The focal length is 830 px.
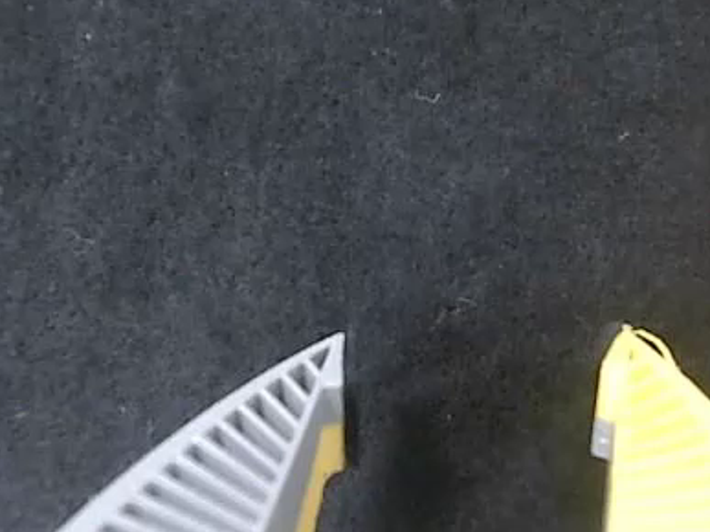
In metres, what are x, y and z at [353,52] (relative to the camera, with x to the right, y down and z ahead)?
(0.000, -0.037, 0.142)

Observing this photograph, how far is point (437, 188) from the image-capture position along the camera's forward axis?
5.42 inches

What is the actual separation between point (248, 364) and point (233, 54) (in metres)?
0.05

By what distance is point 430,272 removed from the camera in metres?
0.14

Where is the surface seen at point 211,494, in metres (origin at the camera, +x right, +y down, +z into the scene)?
(-0.016, 0.025, 0.094)

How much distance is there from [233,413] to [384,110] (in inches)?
2.32

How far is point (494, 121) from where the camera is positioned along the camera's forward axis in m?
0.14

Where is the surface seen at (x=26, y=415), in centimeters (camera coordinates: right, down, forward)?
(-5.4, 2.4, 14.2)

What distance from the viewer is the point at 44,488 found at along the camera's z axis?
0.459 ft

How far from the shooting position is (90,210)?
14.4 cm

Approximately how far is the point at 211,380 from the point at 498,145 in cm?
6.1

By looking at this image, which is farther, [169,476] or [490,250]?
[490,250]

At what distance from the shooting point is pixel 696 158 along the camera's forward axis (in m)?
0.13

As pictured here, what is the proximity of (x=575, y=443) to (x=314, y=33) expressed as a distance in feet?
0.27

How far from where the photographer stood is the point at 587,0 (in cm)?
13.8

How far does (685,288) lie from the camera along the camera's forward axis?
13.1 centimetres

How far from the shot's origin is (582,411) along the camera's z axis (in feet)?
0.43

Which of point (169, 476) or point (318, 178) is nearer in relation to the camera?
point (169, 476)

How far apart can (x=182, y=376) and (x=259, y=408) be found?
0.03 m
